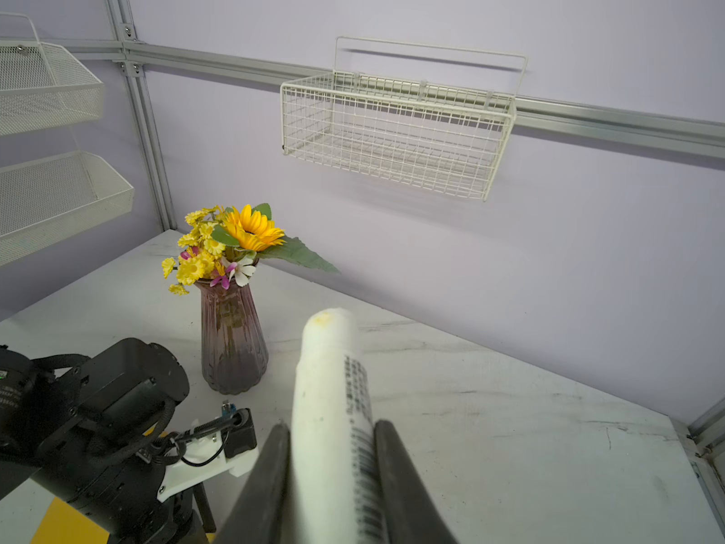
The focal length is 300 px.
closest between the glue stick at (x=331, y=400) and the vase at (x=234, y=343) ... the glue stick
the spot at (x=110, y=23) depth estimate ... 56.1 cm
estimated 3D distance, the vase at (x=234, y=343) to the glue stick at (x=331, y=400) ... 38.2 cm
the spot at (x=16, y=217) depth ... 47.8 cm
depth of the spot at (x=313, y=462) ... 7.4 cm
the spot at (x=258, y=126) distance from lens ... 59.1 cm
